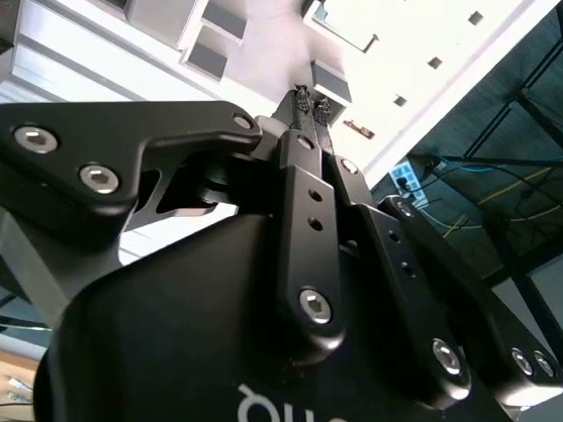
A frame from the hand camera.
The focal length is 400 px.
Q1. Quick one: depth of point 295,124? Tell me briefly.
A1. 0.154 m from the camera.

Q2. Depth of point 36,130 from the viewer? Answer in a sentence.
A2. It's 0.077 m away.

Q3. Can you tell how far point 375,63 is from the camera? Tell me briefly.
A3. 0.326 m, roughly.

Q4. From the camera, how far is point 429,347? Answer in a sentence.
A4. It's about 0.079 m away.

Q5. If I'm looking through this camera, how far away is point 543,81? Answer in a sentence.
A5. That's 1.261 m.

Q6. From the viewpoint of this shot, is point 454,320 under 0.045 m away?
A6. No

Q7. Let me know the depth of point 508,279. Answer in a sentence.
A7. I'd estimate 1.592 m.

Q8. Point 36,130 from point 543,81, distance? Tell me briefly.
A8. About 1.512 m apart.

